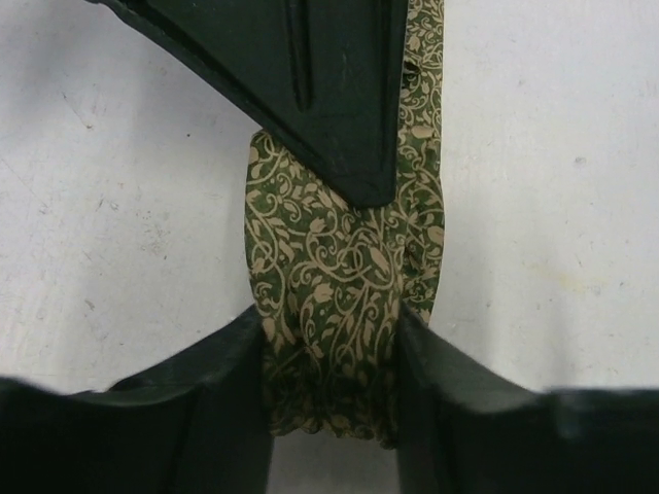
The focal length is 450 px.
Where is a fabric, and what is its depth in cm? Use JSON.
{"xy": [342, 261], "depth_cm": 11.5}
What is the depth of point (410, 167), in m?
0.130
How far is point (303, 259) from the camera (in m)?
0.114
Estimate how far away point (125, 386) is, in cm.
7.3
